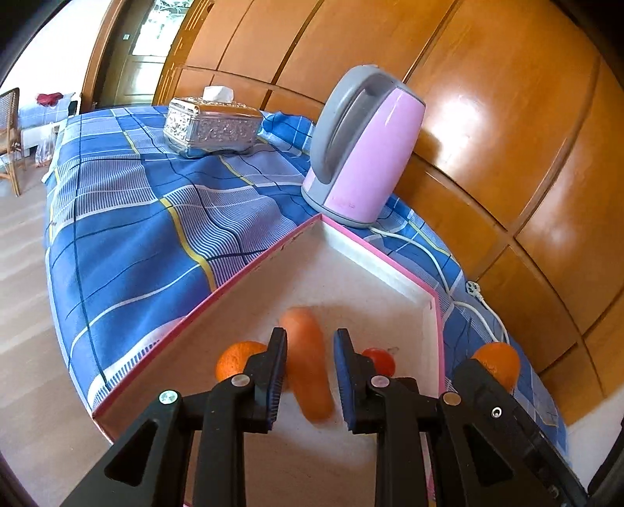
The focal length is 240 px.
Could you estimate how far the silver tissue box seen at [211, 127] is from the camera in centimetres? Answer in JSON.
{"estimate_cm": 33.4}
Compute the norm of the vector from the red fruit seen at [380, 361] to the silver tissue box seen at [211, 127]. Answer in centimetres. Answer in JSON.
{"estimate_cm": 42.3}
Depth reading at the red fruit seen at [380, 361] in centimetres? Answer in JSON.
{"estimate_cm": 17.1}
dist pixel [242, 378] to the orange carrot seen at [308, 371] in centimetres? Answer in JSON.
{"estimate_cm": 7.0}
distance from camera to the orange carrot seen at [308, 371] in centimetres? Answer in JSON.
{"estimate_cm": 14.1}
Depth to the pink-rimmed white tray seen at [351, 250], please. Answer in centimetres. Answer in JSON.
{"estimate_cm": 29.7}
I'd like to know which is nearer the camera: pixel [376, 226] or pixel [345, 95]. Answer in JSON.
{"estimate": "pixel [345, 95]"}
